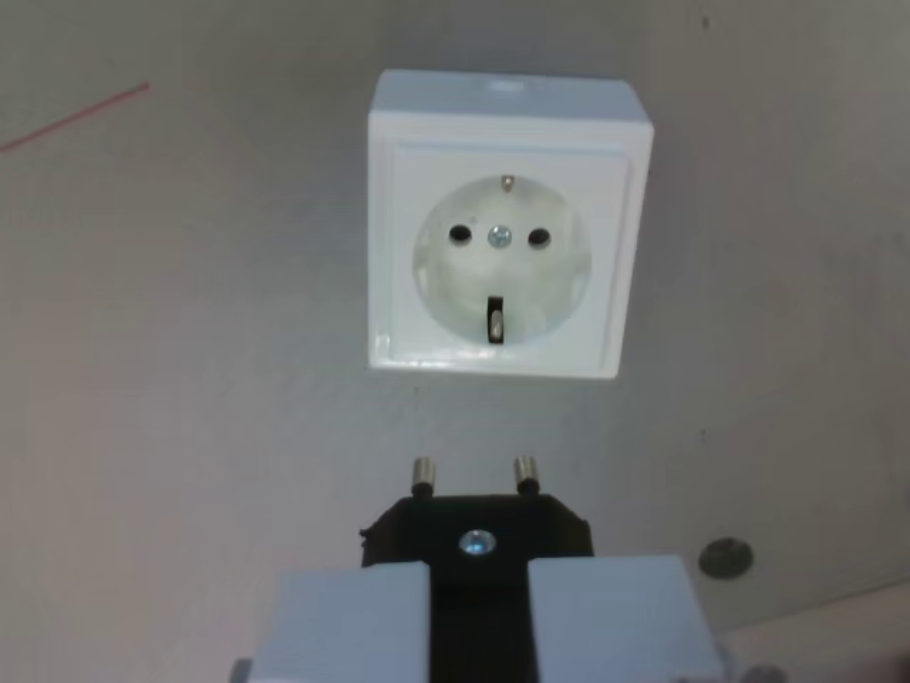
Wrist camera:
Prompt: the white square plastic socket at (506,178), width
Response: 6 cm

Prompt: Say the depth of the white square plastic socket at (506,178).
Response: 18 cm

